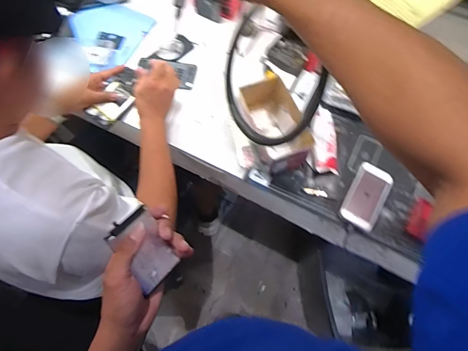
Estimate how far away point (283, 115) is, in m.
0.711
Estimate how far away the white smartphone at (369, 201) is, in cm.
72.9
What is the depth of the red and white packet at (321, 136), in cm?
76.6
